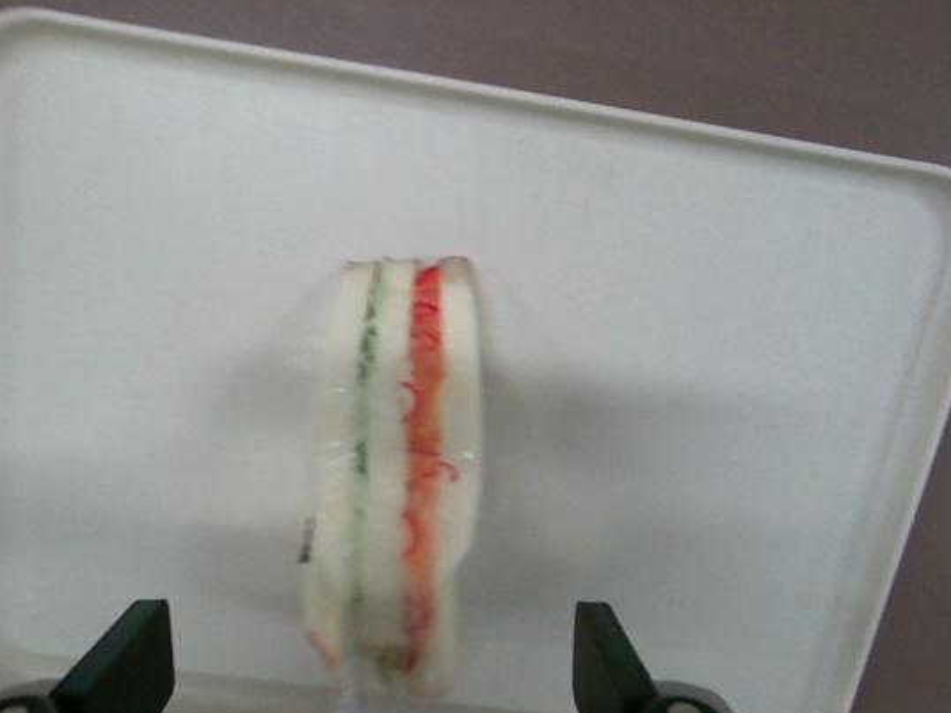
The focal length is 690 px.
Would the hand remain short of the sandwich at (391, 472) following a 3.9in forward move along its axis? No
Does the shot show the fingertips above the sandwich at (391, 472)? No
